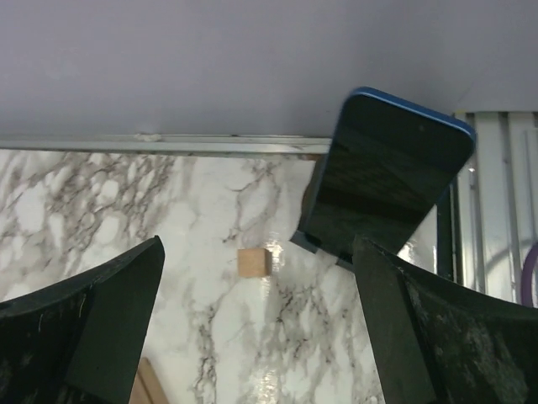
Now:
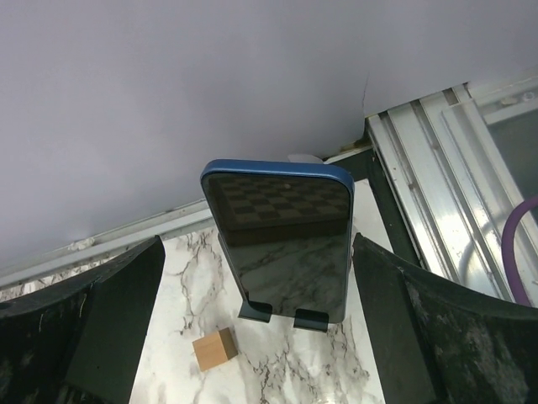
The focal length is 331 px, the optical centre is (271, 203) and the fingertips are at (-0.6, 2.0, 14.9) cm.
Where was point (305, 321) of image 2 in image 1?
[347, 263]
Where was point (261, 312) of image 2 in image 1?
[311, 243]
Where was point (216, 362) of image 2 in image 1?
[248, 275]
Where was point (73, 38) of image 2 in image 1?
out of view
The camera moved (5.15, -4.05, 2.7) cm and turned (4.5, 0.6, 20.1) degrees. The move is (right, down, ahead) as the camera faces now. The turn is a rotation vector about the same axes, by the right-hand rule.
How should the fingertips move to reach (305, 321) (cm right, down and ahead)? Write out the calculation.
In image 1: (347, 263)
Lens distortion: small
Corrected for the turn = (347, 263) rotated by (-4.5, -0.6, -20.1) degrees = (365, 260)
Disparity in y = 260 − 321 = -61 px
Pixels from centre = 260 − 203 = 57 px
Depth = (focal length × move down − pixels from centre × move ahead) / disparity = (331 × (-4.05) − 57 × 2.7) / (-61) = (-1340.55 − 153.9) / (-61) = -1494.45 / (-61) = 24.5 cm
Right of the camera = (x − centre x) × depth / focal length = (305 − 271) × 24.5 / 331 = 2.5 cm
Down from the camera = (y − centre y) × depth / focal length = (321 − 203) × 24.5 / 331 = 8.7 cm
From the fingertips = (right, down, depth) − fingertips = (2.5, 8.7, 24.5) − (-0.6, 2.0, 14.9) = (3.1, 6.7, 9.6) cm
Between the fingers? no
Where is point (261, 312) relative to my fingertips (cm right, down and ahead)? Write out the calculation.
In image 1: (311, 243)
Lens distortion: small
Corrected for the turn = (311, 243) rotated by (-4.5, -0.6, -20.1) degrees = (324, 253)
Disparity in x = 324 − 261 = 63 px
Pixels from centre = 324 − 271 = 53 px
Depth = (focal length × move right − pixels from centre × move ahead) / disparity = (331 × 5.15 − 53 × 2.7) / 63 = (1704.65 − 143.1) / 63 = 1561.55 / 63 = 24.8 cm
Right of the camera = (x − centre x) × depth / focal length = (261 − 271) × 24.8 / 331 = -0.7 cm
Down from the camera = (y − centre y) × depth / focal length = (312 − 203) × 24.8 / 331 = 8.2 cm
From the fingertips = (right, down, depth) − fingertips = (-0.7, 8.2, 24.8) − (-0.6, 2.0, 14.9) = (-0.1, 6.2, 9.9) cm
Between the fingers? no
